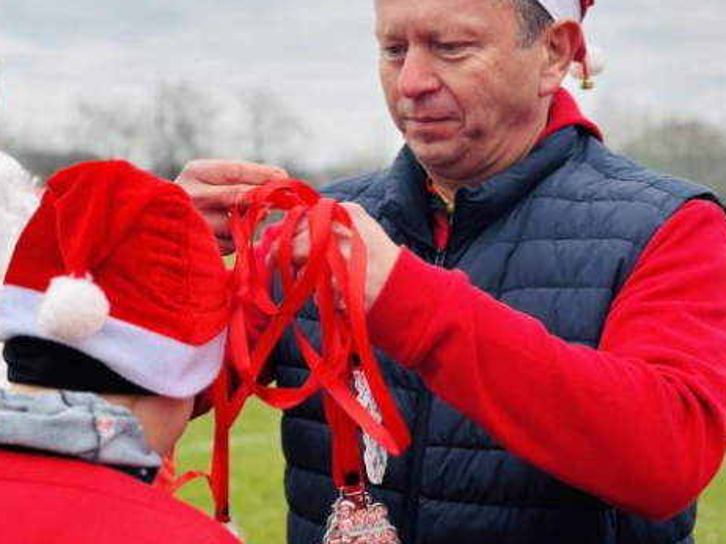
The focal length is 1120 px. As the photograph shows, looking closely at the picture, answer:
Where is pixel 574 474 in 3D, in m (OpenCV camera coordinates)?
(0.33, 0.32, 1.77)

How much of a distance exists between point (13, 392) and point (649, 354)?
1033mm

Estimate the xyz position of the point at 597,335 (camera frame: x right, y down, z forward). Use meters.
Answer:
(0.44, 0.12, 2.11)

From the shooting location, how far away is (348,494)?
200 cm

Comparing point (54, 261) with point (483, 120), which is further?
point (483, 120)

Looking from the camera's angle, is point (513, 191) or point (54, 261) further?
point (513, 191)

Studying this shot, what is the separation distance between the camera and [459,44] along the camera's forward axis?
2.18 meters

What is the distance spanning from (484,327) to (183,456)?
9.52 m

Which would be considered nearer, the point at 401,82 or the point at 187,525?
the point at 187,525

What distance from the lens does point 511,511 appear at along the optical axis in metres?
2.13

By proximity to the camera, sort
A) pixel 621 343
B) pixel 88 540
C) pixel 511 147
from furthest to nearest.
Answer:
1. pixel 511 147
2. pixel 621 343
3. pixel 88 540

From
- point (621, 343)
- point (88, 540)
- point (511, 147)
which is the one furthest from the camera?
point (511, 147)

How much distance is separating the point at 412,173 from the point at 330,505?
28.3 inches

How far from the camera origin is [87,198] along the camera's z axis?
5.33ft

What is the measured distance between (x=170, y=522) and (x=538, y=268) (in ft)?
3.20

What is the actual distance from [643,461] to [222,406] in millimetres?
685

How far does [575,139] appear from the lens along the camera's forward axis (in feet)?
7.92

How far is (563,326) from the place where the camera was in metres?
2.14

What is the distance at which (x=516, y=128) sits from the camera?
2302 mm

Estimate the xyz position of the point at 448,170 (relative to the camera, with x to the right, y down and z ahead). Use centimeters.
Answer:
(18, -21, 231)

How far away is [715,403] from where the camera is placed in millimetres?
1869

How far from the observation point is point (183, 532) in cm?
153

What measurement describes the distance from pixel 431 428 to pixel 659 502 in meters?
0.51
